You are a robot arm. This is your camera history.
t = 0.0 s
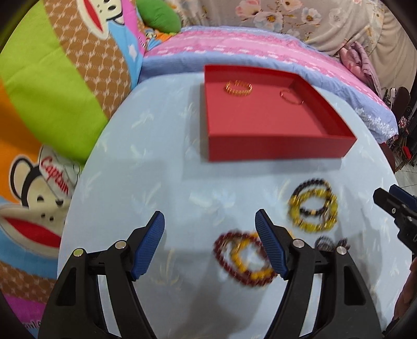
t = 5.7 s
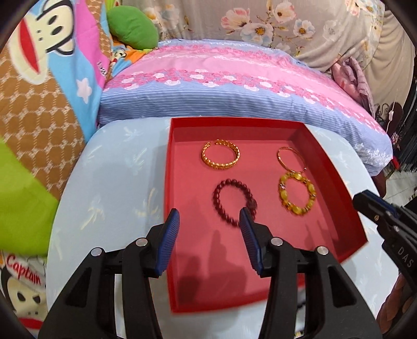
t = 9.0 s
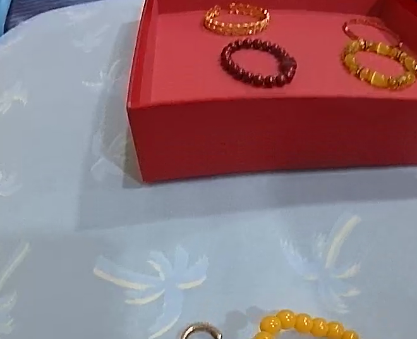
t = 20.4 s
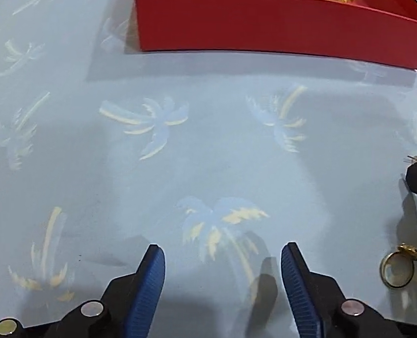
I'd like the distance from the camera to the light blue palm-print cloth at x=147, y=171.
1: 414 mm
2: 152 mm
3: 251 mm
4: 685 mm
2
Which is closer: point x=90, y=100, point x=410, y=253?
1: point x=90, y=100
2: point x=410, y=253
2
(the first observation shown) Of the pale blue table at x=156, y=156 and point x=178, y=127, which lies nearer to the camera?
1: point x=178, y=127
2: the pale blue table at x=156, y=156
2
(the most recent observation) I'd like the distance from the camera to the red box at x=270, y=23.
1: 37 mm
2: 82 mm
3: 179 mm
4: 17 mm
3
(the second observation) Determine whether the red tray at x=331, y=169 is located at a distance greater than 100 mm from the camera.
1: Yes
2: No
1
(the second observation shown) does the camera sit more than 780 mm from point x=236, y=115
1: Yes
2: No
2
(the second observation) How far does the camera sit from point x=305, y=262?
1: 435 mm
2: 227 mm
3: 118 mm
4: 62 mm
4
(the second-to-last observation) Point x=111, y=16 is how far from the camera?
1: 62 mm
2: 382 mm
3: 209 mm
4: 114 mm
2
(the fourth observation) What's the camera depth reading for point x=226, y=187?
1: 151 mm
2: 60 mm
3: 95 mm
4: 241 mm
1
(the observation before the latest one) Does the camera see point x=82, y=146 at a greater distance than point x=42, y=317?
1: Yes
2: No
1
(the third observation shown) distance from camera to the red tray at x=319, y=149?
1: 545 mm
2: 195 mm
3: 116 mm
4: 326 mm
2
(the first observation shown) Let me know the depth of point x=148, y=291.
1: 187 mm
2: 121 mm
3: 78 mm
2
